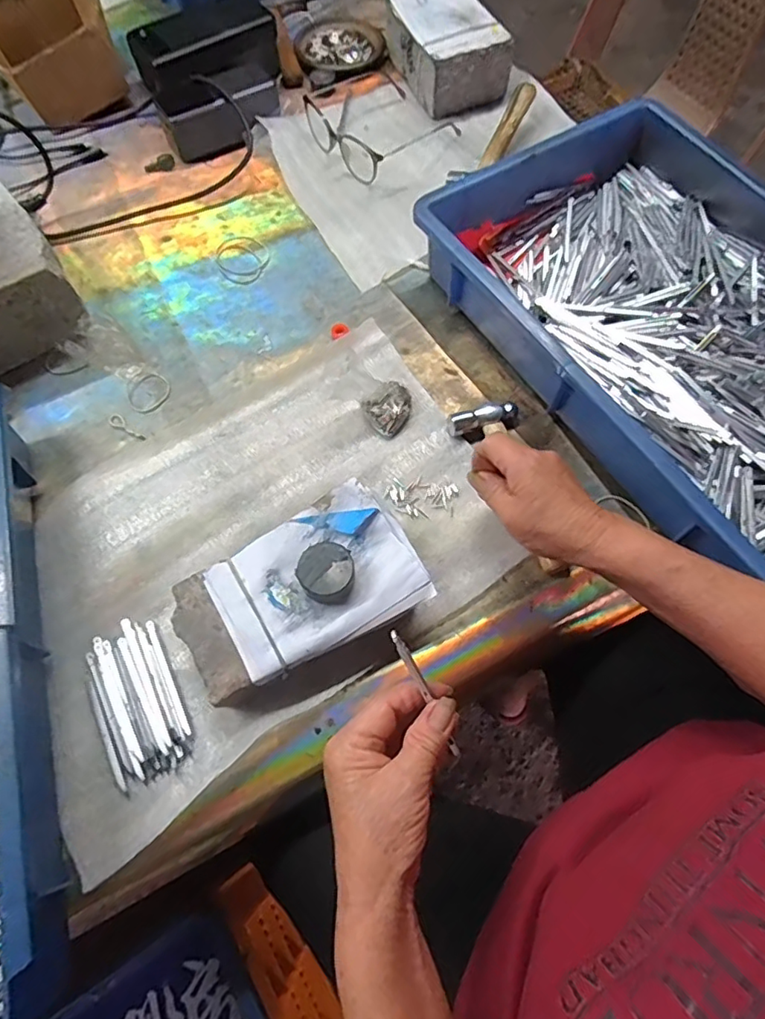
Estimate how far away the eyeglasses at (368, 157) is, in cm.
64.3
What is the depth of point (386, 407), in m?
0.488
